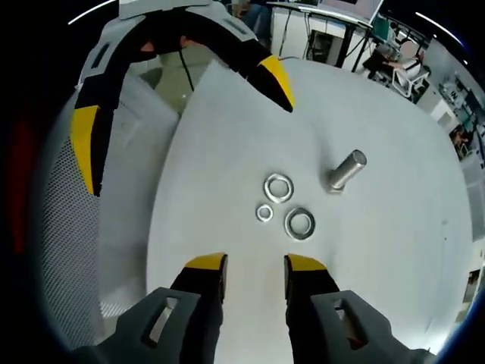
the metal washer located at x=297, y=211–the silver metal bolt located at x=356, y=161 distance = 3 in
